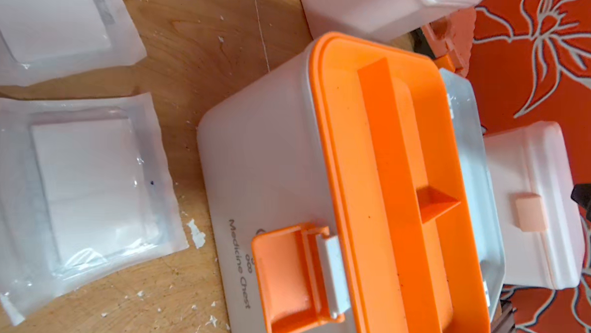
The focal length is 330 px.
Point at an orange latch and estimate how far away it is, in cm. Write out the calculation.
Position in the image: (289, 268)
Opposite edges: (258, 288), (324, 276)
Size in the image = √((324 − 258)² + (288 − 276)²) = 67 px
Actual size ≈ 3.2 cm
Distance = focal length × actual size / size in the image = 330 × 3.2 / 67 = 15.8 cm
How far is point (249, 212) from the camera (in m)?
0.205
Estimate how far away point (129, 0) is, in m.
0.226
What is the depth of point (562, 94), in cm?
65.9
